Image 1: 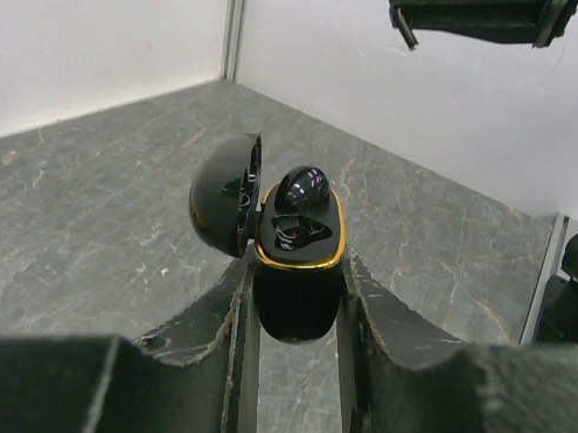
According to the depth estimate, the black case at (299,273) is 11 centimetres from the camera.
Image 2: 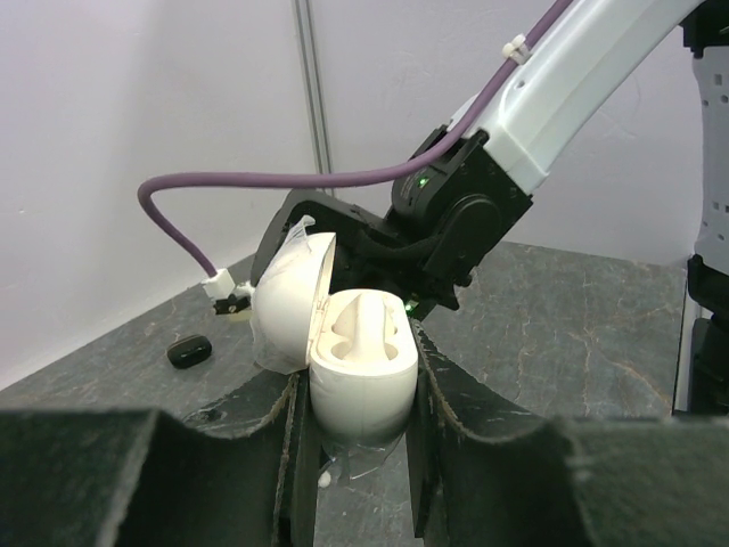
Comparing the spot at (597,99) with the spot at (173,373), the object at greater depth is the spot at (173,373).
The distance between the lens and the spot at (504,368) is 51 centimetres.
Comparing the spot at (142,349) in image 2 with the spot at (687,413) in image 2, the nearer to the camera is the spot at (687,413) in image 2.
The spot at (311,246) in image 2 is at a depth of 11 centimetres.
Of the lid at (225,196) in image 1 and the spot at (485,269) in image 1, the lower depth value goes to the lid at (225,196) in image 1.
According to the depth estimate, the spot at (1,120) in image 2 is 54 centimetres from the camera.
